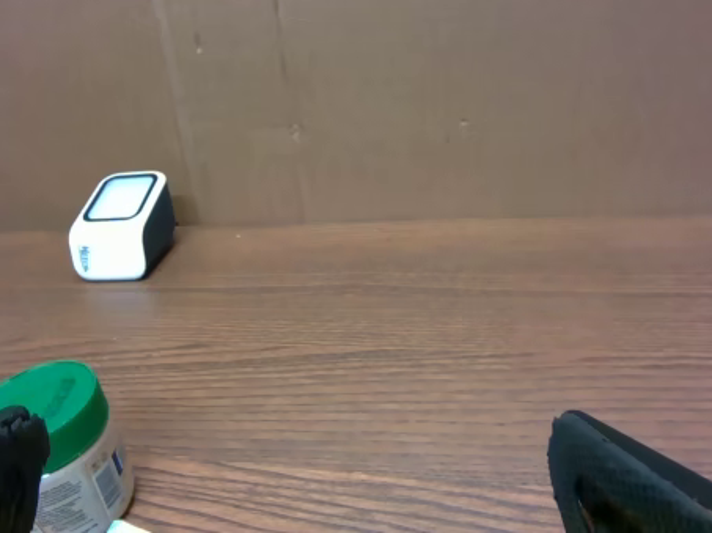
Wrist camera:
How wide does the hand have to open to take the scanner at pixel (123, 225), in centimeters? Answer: ~11.7 cm
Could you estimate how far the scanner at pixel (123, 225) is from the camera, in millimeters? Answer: ~548 mm
